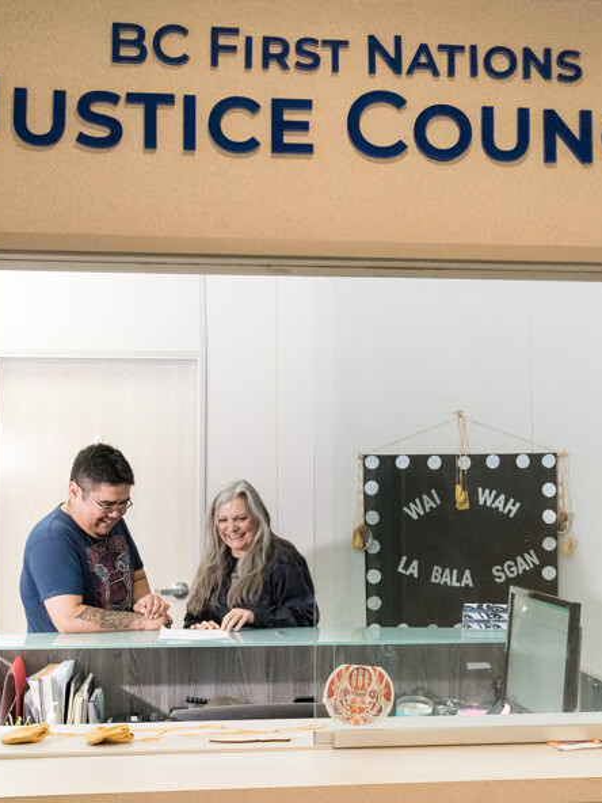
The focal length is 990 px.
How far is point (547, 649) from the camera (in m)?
2.225
